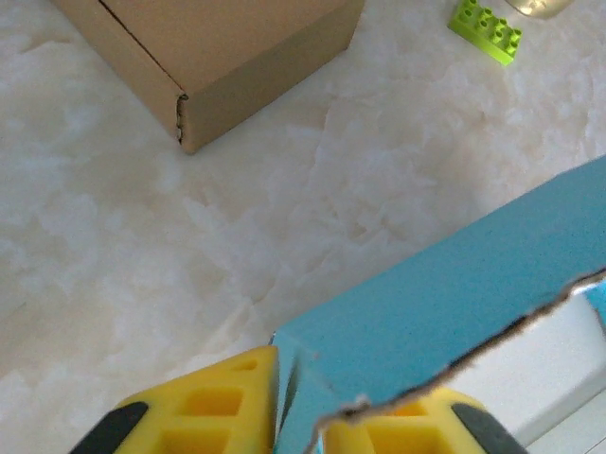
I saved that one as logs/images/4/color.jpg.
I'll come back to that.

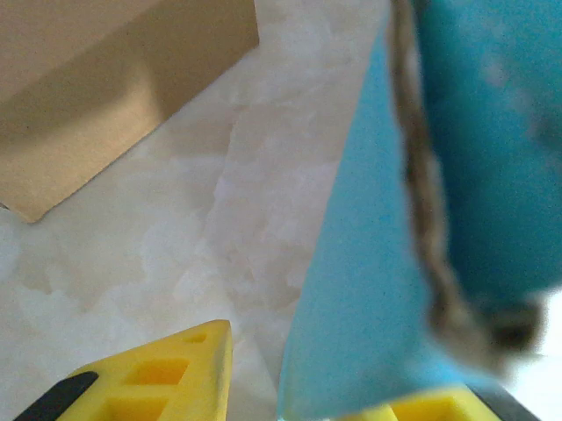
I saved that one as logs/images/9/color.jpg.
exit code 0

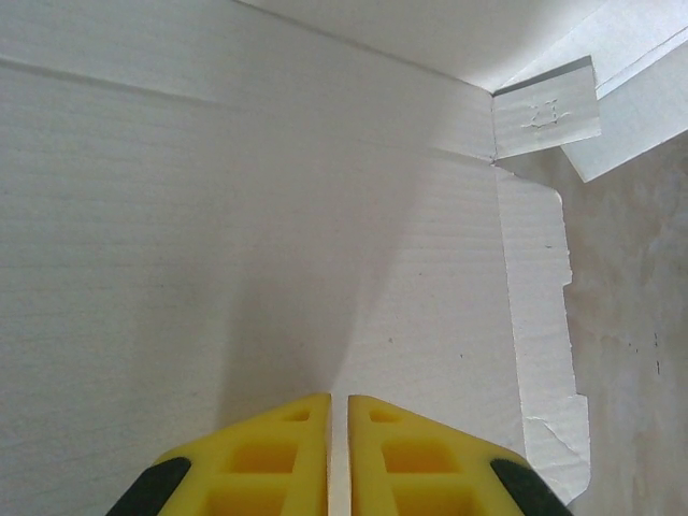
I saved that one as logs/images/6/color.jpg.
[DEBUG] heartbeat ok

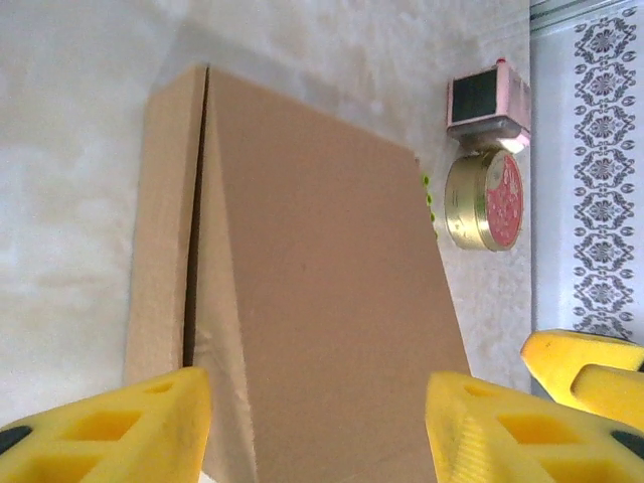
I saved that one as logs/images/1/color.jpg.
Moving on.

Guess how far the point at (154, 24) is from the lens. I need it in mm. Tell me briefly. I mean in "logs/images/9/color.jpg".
I'd say 138 millimeters.
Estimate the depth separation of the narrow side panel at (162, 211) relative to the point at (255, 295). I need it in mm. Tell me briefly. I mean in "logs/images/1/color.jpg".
Roughly 23 millimeters.
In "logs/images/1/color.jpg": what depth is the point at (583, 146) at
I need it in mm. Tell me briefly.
Estimated at 574 millimeters.
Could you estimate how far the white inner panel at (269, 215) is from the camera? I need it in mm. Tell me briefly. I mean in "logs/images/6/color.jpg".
Maybe 100 millimeters.
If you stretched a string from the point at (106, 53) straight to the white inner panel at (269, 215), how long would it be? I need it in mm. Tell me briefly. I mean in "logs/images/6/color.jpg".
Somewhere around 46 millimeters.
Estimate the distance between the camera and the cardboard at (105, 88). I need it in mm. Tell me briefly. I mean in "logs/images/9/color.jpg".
Estimated at 138 millimeters.
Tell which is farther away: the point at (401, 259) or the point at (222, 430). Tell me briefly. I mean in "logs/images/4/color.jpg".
The more distant is the point at (401, 259).
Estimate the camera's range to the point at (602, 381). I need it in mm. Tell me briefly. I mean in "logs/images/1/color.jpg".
154 millimeters, roughly.
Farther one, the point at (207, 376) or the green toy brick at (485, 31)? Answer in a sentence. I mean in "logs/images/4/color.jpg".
The green toy brick at (485, 31) is the more distant one.
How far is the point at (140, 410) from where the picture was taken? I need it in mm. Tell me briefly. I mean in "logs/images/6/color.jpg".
It's roughly 79 millimeters from the lens.
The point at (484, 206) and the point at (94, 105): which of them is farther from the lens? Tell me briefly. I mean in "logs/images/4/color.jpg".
Probably the point at (484, 206).
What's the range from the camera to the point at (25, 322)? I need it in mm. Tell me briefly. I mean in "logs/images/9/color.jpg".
Roughly 134 millimeters.
